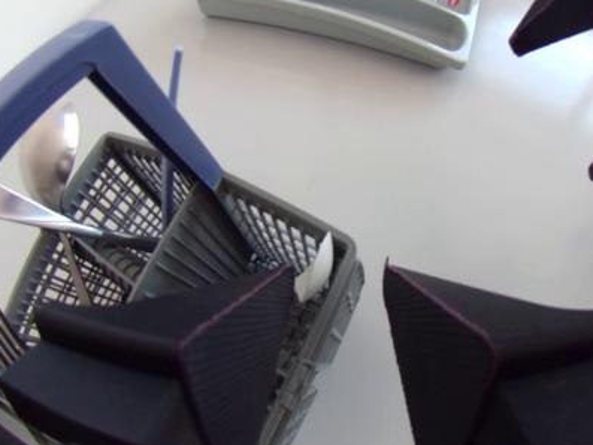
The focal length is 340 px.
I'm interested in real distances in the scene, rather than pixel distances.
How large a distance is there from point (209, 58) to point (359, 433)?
388mm

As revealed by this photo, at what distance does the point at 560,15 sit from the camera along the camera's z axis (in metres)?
0.091

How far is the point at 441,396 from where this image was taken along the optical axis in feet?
0.203

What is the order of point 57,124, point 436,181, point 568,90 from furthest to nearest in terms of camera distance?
point 568,90 → point 436,181 → point 57,124

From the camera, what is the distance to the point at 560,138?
0.262 metres

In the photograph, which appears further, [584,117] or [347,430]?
[584,117]

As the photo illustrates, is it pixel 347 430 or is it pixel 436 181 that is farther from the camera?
pixel 436 181

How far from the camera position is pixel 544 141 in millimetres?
263

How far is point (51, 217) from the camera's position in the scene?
140mm

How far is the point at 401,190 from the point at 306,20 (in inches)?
8.56

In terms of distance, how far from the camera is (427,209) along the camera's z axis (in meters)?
0.253

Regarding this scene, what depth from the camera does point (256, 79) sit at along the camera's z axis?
325 mm

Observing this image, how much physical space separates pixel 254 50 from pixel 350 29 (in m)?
0.110

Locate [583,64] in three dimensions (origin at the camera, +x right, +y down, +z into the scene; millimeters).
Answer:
(387, -205, 299)

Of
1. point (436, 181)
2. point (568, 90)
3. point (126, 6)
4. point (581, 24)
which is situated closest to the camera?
point (581, 24)

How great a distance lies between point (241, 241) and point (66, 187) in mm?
105

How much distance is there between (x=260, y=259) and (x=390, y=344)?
0.106 m

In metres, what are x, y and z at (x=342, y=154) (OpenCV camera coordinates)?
(0.039, -0.057, 0.280)

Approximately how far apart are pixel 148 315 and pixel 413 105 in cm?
30.1

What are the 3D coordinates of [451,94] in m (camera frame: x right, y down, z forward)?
(0.153, -0.126, 0.294)

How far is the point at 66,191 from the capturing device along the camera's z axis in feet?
0.501

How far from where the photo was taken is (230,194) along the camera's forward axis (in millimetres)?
151

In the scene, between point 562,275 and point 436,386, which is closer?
point 436,386
